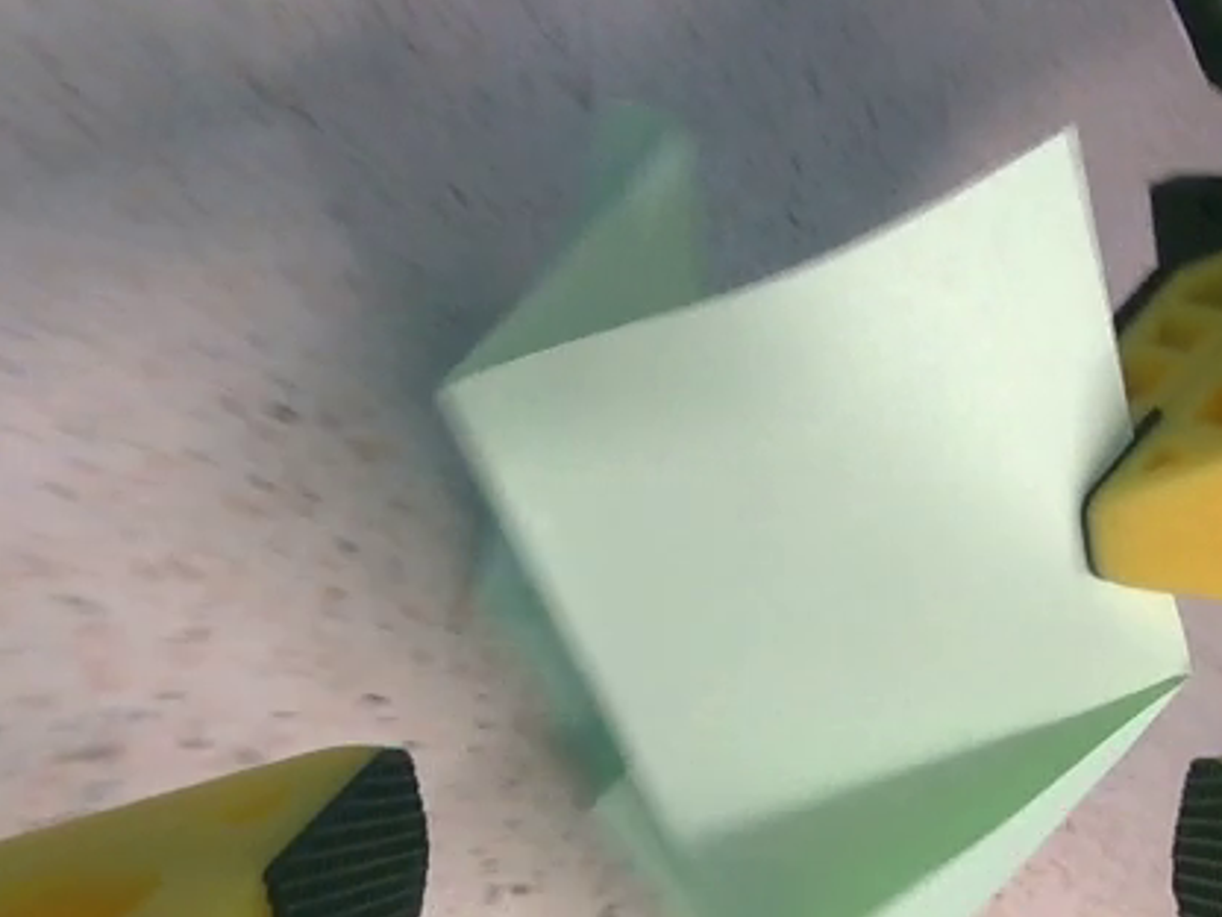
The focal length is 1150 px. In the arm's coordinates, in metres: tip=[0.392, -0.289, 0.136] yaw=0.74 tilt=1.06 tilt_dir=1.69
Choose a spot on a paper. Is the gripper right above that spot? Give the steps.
Paper: pixel (788, 498)
Going straight down, the gripper lands at: (219, 779)
Offset right in the image ≈ 0.038 m
Offset up in the image ≈ 0.037 m
Image right, in the arm's axes = (cos(yaw), sin(yaw)) = (cos(0.74), sin(0.74)) = (0.738, 0.674)
Image up, in the arm's axes = (-sin(yaw), cos(yaw)) = (-0.674, 0.738)
Move = offset right × image right + offset up × image up = 0.038 × (0.738, 0.674) + 0.037 × (-0.674, 0.738) = (0.003, 0.053) m
New position = tip + move = (0.392, -0.289) + (0.003, 0.053) = (0.395, -0.236) m
Distance to move = √(0.003² + 0.053²) = 0.053 m
Lined up (within 0.02 m)? 0.053 ≥ 0.02, so no
